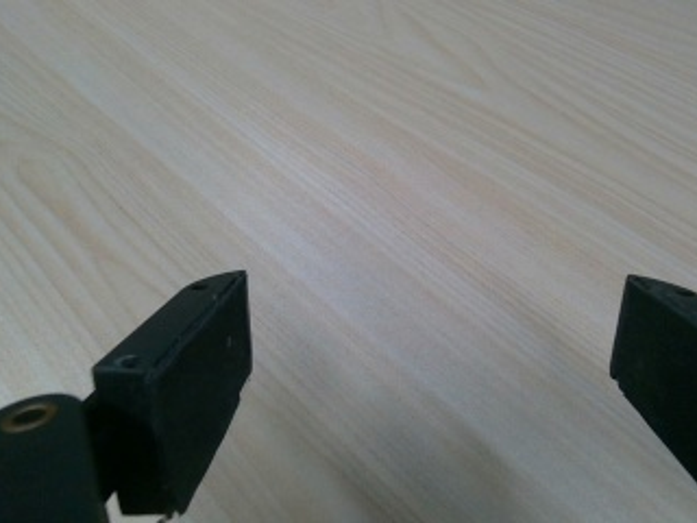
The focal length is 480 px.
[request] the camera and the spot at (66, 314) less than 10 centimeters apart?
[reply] no
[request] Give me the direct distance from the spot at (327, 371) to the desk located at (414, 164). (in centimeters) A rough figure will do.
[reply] 9 centimeters
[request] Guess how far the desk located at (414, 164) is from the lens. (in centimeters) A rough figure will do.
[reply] 19 centimeters
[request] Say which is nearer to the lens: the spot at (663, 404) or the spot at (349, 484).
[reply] the spot at (663, 404)
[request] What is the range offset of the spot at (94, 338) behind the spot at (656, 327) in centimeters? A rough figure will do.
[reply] 7 centimeters
